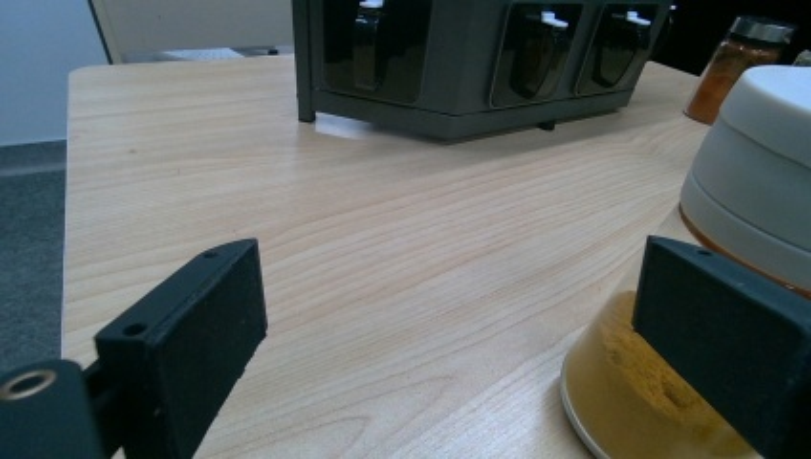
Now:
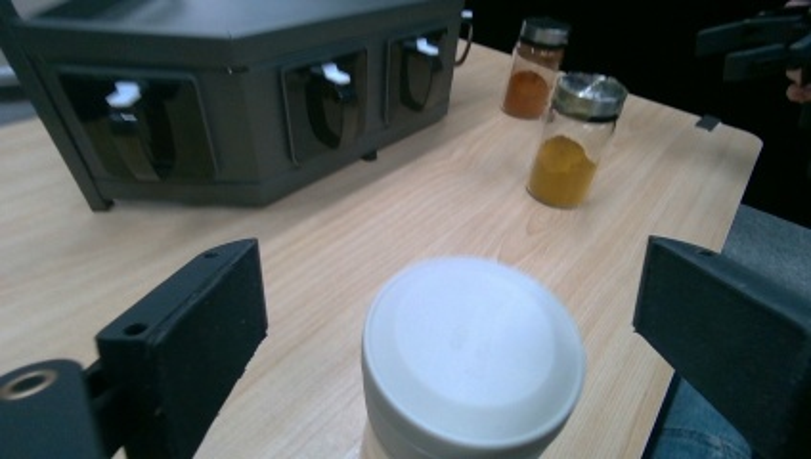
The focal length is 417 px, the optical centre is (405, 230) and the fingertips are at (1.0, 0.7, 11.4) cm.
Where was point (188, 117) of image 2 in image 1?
[410, 35]
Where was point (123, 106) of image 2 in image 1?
[372, 7]
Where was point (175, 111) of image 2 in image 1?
[401, 28]
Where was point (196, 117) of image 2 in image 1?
[417, 36]
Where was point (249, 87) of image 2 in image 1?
[477, 12]
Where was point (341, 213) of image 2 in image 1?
[521, 163]
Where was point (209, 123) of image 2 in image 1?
[426, 44]
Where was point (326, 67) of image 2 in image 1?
[545, 13]
